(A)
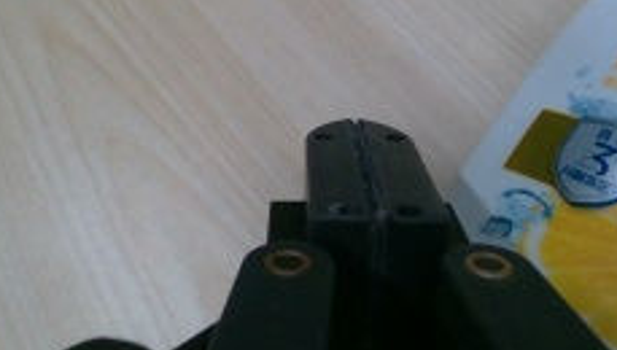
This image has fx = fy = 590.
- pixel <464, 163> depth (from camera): 5.0 inches
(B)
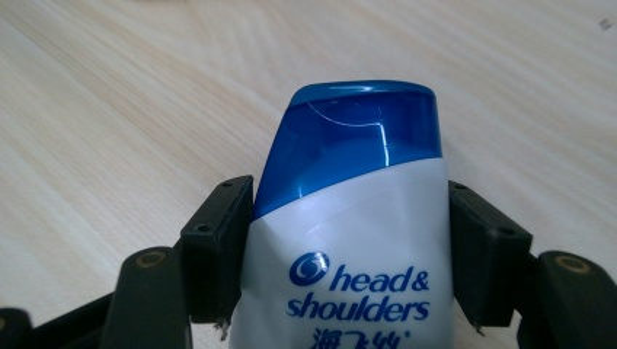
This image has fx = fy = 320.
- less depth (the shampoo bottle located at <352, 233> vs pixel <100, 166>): The shampoo bottle located at <352, 233>
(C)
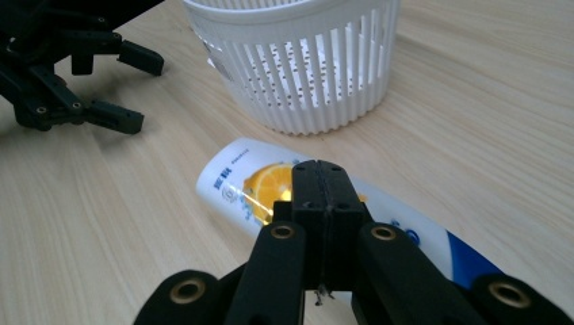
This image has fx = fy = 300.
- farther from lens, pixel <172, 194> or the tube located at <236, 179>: Pixel <172, 194>
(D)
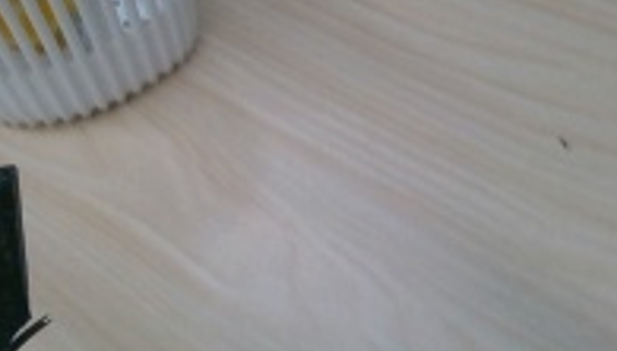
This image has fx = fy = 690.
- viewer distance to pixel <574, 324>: 7.9 inches
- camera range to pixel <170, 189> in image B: 4.9 inches
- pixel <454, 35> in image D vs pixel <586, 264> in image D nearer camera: Pixel <586, 264> in image D
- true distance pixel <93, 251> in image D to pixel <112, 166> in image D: 1.5 inches
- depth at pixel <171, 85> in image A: 5.8 inches
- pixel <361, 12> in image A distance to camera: 5.7 inches
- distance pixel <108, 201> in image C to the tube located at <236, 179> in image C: 5.0 inches
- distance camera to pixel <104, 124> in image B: 5.2 inches
